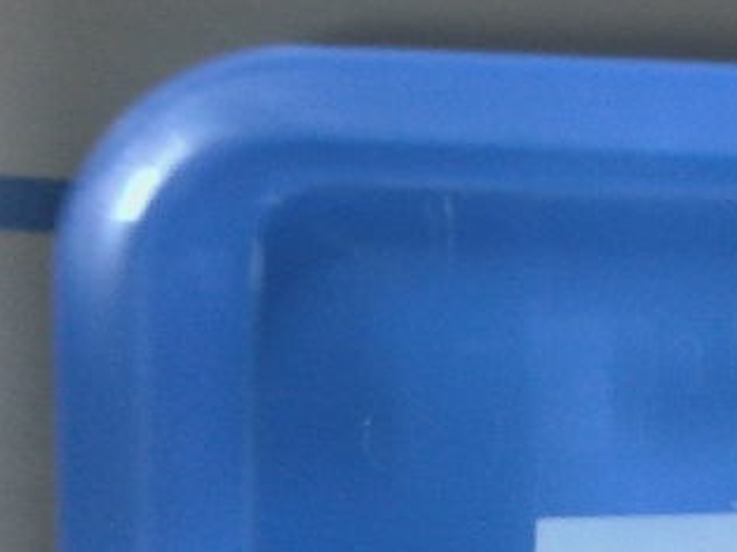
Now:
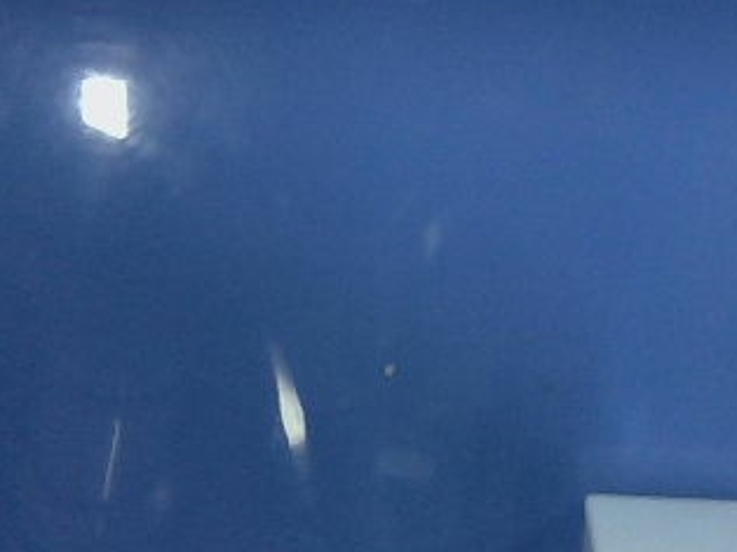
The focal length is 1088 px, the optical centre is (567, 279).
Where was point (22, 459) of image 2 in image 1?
out of view
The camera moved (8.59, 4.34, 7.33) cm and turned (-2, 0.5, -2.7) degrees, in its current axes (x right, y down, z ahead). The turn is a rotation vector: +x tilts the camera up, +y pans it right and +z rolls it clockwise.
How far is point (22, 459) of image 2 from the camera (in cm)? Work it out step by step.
In image 1: out of view, so can't triangulate
Estimated depth ≈ 15.2 cm
